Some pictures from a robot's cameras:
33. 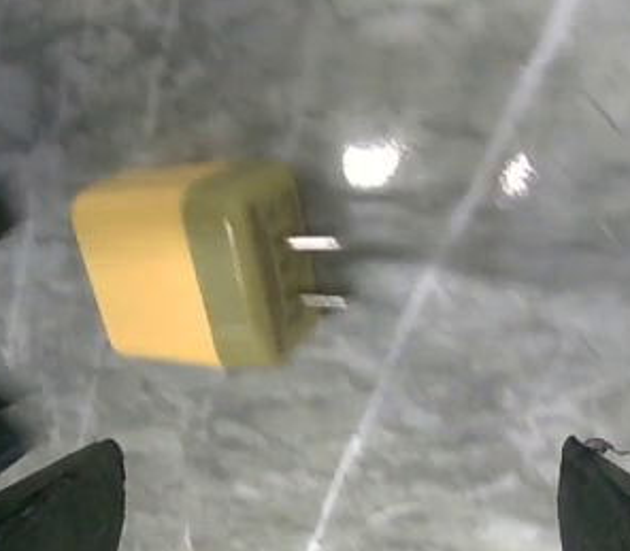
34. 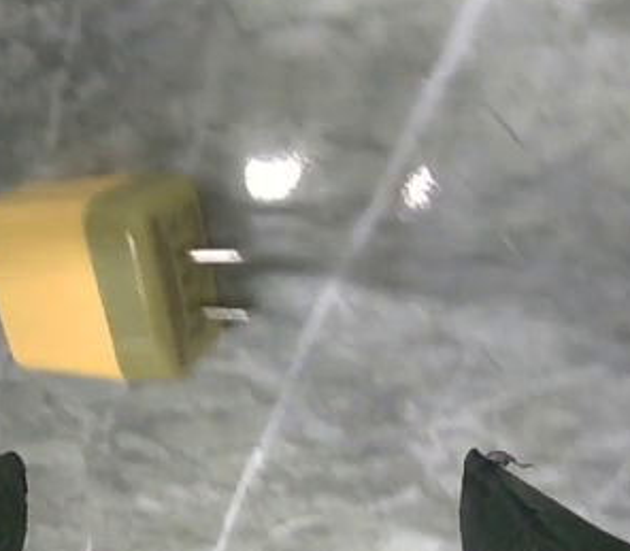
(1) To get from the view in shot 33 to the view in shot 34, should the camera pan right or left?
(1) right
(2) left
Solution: 1
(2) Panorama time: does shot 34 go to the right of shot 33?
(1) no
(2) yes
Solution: 2
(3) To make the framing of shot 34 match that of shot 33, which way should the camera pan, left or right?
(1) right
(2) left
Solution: 2
